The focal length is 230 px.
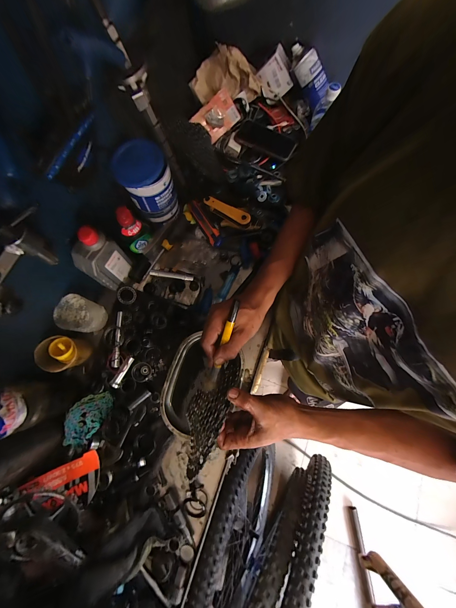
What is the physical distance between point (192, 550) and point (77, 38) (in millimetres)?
839

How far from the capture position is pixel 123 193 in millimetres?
464

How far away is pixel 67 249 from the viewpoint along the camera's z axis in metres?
0.431

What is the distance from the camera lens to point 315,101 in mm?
603

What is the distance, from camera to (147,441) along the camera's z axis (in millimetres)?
470

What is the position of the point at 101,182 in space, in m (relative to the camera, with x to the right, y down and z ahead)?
(-0.242, -0.233, 0.431)

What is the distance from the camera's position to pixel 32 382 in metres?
0.420

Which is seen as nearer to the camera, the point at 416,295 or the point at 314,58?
the point at 416,295

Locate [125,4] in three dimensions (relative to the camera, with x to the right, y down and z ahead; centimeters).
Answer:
(-18.5, -53.8, 40.8)

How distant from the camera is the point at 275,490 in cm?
118.0

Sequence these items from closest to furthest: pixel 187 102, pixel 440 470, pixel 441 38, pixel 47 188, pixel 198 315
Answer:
pixel 441 38
pixel 440 470
pixel 47 188
pixel 198 315
pixel 187 102

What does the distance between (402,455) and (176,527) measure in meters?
0.418

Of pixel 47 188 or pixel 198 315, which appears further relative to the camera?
pixel 198 315

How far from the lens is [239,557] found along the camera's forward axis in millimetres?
879

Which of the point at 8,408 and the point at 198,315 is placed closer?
the point at 8,408

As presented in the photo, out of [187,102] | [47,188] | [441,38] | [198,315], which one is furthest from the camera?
[187,102]

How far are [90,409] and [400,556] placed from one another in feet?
5.327

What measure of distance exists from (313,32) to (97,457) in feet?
3.751

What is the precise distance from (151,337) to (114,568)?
15.57 inches

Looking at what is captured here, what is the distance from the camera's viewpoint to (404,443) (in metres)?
0.306

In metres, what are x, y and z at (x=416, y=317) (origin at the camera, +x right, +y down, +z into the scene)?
(0.158, 0.011, 0.190)

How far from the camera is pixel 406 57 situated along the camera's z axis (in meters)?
0.158

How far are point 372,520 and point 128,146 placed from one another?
5.932 feet
